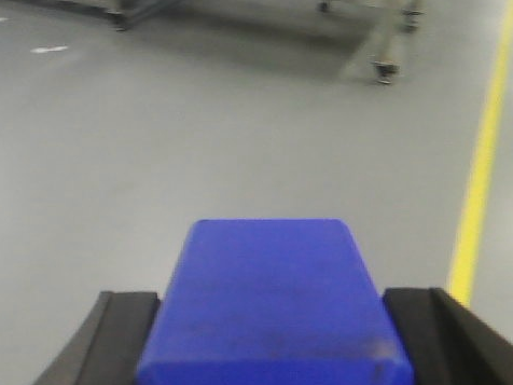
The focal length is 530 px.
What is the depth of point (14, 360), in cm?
125.6
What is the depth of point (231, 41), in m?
2.78
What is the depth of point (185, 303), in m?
0.10
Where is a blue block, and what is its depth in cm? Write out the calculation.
Pixel: (275, 355)
Endpoints: (149, 338), (399, 338)
Size in the image = 399 - 149 = 250 px
Real size ~ 4.2 cm
Distance from the camera = focal length * real size / size in the image = 530 * 4.2 / 250 = 8.9 cm
